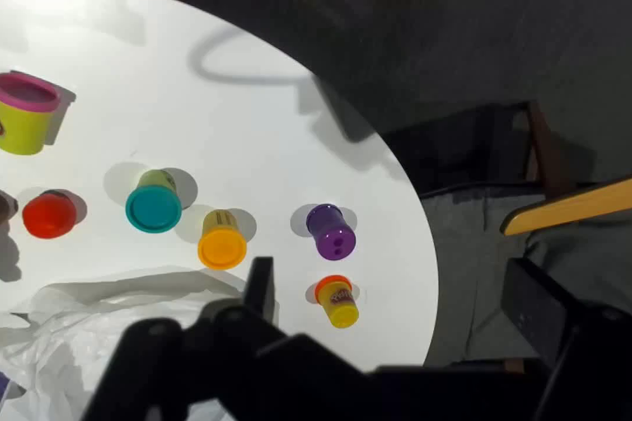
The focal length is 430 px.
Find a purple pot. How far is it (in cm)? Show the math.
Position in the image: (329, 228)
Edge pixels: (315, 239), (346, 223)
Span in pixels = √((346 − 315)² + (239 − 223)²) = 35 px
Real span ≈ 3.9 cm
Depth = focal length × real span ÷ span in pixels = 430 × 3.9 ÷ 35 = 47.9 cm
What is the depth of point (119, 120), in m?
0.412
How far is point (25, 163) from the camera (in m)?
0.412
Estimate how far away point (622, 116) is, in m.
1.511
